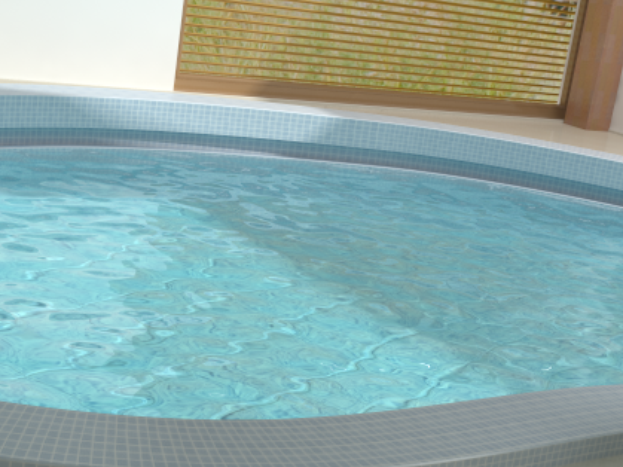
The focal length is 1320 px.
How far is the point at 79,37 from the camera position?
9.38 metres

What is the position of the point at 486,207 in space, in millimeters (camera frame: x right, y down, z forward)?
(1189, -176, 8919)

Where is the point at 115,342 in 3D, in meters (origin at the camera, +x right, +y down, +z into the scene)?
(-0.75, 0.42, 5.07)

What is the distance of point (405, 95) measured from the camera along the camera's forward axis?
11.3 metres

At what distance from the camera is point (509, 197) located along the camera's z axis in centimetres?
944

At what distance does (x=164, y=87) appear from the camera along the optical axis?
984 centimetres

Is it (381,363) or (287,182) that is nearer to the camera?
(381,363)

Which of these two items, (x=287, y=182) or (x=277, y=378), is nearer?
(x=277, y=378)

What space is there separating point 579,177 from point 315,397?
5.45 metres

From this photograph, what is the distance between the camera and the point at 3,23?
907cm

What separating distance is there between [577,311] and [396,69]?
1092cm

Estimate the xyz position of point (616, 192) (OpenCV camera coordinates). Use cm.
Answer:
(228, -31, 981)

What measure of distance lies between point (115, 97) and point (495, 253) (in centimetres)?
280

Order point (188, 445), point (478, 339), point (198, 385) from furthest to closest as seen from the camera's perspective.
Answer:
point (478, 339) > point (198, 385) > point (188, 445)

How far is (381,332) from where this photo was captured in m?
5.72

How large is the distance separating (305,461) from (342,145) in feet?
21.0

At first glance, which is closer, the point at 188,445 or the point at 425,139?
the point at 188,445

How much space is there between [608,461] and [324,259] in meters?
3.12

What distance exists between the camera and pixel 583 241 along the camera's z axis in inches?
327

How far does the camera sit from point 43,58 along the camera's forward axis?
9.28 metres

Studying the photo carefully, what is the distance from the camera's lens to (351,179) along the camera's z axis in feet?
30.0

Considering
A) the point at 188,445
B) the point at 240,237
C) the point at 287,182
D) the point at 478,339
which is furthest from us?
the point at 287,182

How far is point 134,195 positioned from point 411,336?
246 centimetres
